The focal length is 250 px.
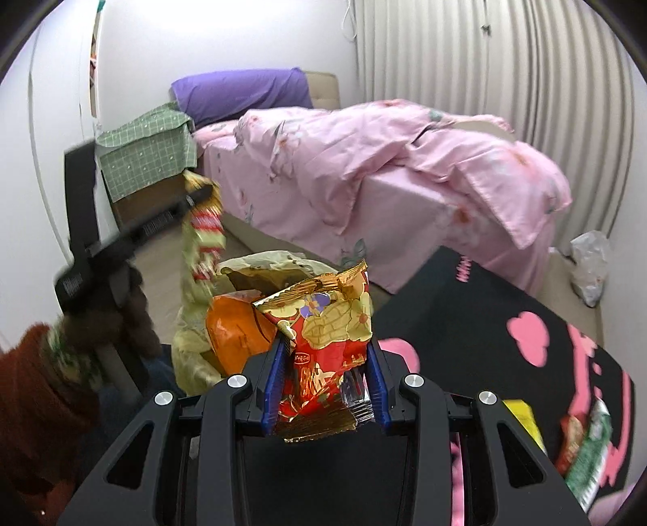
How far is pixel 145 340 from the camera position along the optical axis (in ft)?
0.562

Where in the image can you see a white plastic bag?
[588, 267]

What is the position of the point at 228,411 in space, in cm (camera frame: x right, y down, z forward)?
(-2.8, 4.1, 6.1)

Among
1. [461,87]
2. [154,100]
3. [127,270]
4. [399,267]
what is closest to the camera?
[127,270]

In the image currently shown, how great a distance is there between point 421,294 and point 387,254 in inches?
10.30

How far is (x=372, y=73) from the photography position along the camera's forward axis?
6.396ft

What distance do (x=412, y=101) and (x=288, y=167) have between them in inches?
82.50

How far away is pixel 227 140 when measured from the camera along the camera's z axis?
3.619ft

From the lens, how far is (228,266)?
0.327m

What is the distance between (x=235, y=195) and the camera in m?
1.086

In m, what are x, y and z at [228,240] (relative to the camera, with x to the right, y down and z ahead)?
(-0.548, -0.179, 1.352)

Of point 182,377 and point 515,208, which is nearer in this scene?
point 182,377

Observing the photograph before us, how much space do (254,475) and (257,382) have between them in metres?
0.133

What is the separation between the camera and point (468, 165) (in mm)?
336

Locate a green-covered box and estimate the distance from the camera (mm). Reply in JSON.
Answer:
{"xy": [146, 158], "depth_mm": 1094}

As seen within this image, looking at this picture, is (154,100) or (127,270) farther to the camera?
(154,100)

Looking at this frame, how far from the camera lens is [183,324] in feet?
0.867

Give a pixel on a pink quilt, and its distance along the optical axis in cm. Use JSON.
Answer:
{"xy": [364, 154], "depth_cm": 48.4}

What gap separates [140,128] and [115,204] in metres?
0.605

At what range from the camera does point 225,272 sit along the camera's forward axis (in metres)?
0.330
